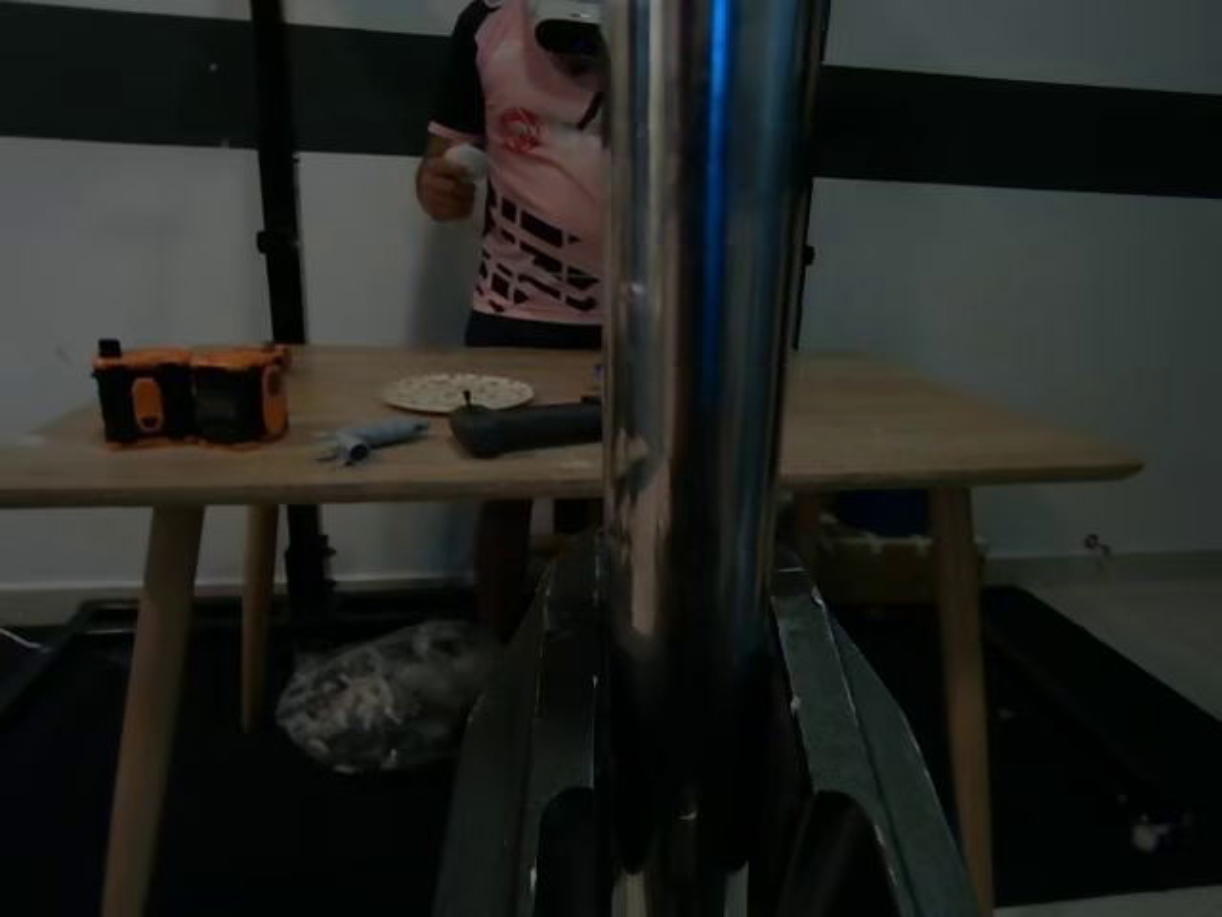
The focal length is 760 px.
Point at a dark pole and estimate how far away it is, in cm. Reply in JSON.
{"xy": [281, 195], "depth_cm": 112.8}
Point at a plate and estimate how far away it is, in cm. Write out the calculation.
Position in the image: (440, 392)
Opposite edges: (382, 394), (533, 394)
Size in the image = 533 - 382 = 151 px
Physical size ≈ 16.3 cm
Distance from the camera = focal length · physical size / size in the image = 760 · 16.3 / 151 = 82.0 cm
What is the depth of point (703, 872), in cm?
8.0
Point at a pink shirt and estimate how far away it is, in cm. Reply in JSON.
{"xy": [510, 104], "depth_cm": 105.3}
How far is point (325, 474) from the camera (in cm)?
61.0
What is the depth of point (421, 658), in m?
1.20
